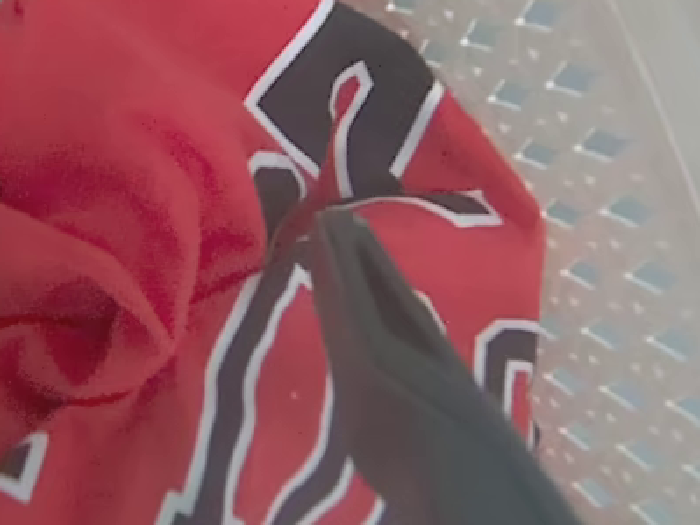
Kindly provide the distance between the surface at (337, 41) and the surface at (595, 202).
6 cm.
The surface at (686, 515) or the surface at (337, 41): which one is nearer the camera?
The surface at (337, 41).
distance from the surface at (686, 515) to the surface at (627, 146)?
8 cm.
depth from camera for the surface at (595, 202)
19 cm.
